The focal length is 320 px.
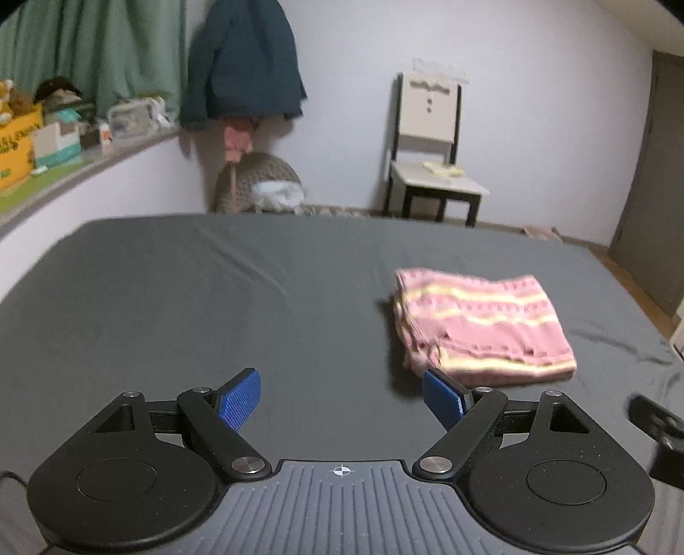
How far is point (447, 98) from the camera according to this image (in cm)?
141.3

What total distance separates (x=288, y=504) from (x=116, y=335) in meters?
0.471

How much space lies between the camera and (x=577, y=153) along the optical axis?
5.190ft

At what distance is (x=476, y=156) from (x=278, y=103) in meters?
1.167

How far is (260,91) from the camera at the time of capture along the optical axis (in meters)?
1.082

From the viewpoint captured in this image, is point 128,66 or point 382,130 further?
point 382,130

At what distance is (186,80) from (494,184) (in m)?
1.778

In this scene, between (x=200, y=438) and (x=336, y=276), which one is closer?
(x=200, y=438)

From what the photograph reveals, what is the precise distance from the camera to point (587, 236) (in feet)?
6.433

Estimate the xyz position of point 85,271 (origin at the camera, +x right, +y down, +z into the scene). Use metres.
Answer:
(-0.522, -0.056, 0.498)

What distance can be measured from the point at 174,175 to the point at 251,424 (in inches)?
49.43

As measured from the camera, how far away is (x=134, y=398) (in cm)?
8.4

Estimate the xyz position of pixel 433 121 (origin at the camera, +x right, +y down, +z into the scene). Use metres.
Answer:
(0.491, -0.943, 1.466)

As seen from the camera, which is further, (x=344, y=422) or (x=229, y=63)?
(x=229, y=63)

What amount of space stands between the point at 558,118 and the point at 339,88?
1.409 meters

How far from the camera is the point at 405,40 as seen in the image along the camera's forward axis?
4.084ft

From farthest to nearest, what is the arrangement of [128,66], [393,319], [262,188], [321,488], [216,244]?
1. [262,188]
2. [128,66]
3. [216,244]
4. [393,319]
5. [321,488]

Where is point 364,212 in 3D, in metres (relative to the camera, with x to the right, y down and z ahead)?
(0.137, -0.503, 1.823)

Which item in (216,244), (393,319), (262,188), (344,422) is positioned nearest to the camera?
(344,422)

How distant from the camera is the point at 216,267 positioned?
544 millimetres

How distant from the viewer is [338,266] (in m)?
0.580

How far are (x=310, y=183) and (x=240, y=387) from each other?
175.9 centimetres

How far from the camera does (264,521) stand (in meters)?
0.046
